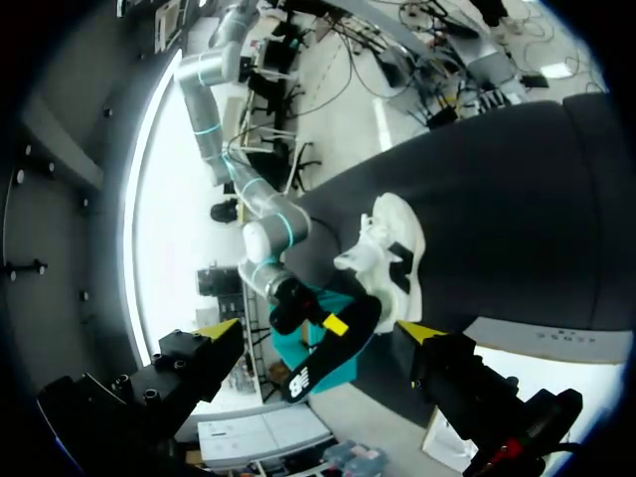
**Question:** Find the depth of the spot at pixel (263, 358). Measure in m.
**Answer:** 3.24 meters

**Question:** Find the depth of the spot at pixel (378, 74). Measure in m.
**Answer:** 1.36 meters

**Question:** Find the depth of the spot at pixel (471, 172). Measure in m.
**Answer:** 0.29 meters

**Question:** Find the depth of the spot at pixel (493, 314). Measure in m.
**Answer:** 0.25 meters

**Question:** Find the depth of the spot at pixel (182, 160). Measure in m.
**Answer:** 2.66 meters

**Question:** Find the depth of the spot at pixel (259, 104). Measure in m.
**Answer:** 3.12 meters

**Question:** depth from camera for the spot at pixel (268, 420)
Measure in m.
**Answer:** 2.25 meters

